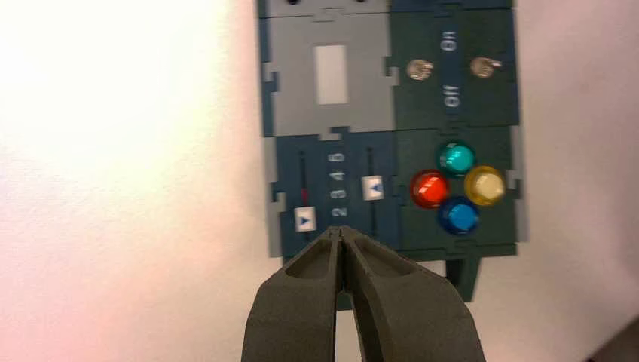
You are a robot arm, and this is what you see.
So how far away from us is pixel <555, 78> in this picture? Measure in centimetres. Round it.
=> 36 cm
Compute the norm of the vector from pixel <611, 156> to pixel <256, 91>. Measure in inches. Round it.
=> 16 in
